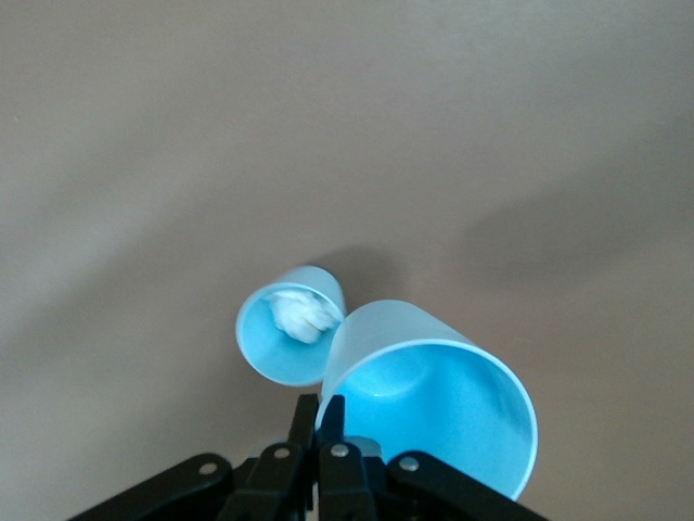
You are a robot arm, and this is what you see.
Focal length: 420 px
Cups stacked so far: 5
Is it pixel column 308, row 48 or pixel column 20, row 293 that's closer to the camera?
Pixel column 308, row 48 is closer to the camera.
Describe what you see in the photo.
A black gripper is at a light blue cup, next to another light blue cup with something white and crumpled inside, on a plain greyish-beige surface.
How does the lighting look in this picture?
The lighting is soft and a bit dim, with faint shadows on the surface.
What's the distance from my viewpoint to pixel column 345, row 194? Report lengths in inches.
The camera is 13.3 inches from pixel column 345, row 194.
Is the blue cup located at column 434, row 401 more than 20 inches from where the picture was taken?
No
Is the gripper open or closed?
Nearly closed, at the cup's rim.
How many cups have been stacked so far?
5 cups
